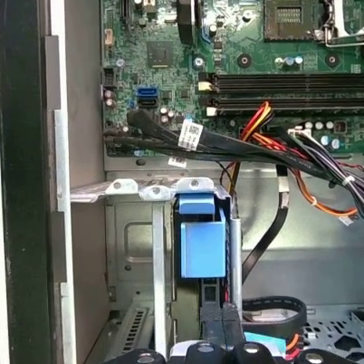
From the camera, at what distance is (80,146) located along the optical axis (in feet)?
0.808

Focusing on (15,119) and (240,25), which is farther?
(240,25)

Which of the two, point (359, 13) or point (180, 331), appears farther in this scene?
point (359, 13)

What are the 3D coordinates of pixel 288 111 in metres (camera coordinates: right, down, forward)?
(0.088, -0.058, 0.292)

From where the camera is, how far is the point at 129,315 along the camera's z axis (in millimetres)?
312

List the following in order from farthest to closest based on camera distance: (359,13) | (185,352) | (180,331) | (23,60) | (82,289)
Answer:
(359,13), (82,289), (180,331), (23,60), (185,352)

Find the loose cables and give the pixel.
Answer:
[361, 192]

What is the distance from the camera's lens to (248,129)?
245 millimetres

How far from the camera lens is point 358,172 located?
306 mm

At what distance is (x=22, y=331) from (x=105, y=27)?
0.243m

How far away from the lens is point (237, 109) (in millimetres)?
286

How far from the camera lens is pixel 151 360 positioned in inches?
4.09

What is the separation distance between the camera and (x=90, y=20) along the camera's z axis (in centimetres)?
27.5

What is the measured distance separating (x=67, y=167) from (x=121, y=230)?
17.4 centimetres

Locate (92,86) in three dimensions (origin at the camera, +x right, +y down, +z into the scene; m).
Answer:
(-0.069, -0.073, 0.277)

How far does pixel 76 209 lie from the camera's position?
24.7cm

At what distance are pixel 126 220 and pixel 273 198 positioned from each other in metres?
0.135

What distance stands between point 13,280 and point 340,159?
10.43 inches
